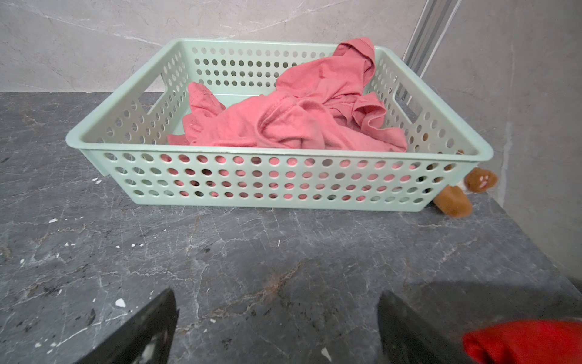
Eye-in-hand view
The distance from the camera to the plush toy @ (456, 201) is 20.3 cm.
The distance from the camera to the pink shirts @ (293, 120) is 14.1 cm.
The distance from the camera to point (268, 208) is 22.0 cm.
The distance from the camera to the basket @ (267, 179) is 18.3 cm.
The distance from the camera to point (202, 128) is 25.9 cm.
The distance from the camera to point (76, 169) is 24.9 cm.
